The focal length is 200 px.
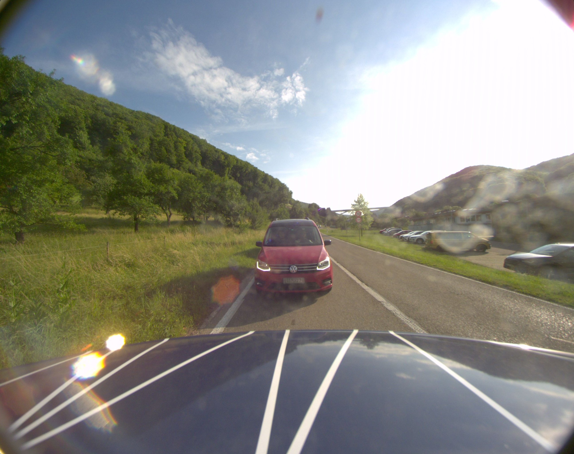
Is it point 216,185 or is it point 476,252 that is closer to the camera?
point 476,252

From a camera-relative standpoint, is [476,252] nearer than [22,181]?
No

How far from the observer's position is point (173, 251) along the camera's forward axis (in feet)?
37.5

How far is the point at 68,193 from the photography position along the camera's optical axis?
40.2ft

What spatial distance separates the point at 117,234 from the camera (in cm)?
1733

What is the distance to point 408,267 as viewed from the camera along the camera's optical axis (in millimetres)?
7970

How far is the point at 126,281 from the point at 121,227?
18317 millimetres

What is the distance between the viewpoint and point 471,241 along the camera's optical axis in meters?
18.5

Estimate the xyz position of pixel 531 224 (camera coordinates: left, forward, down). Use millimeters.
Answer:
(-26149, 21644, -518)

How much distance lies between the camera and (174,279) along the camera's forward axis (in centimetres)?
669

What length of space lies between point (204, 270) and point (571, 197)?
1408 inches

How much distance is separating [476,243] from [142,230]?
104ft

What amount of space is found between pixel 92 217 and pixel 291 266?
110ft

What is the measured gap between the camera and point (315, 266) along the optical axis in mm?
4149

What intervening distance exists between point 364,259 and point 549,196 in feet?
94.8

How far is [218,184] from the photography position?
28125 mm

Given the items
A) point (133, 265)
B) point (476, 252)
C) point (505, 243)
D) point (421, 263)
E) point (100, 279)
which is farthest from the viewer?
point (505, 243)

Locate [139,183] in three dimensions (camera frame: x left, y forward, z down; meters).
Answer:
(12.77, 17.33, -3.95)

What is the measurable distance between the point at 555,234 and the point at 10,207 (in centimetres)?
3930

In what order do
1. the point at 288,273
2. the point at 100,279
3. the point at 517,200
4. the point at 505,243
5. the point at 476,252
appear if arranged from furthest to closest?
the point at 517,200
the point at 505,243
the point at 476,252
the point at 100,279
the point at 288,273

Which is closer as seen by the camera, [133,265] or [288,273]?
[288,273]

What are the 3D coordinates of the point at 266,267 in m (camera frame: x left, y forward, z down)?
(0.44, 4.17, 0.78)

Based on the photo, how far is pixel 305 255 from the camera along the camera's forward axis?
463cm
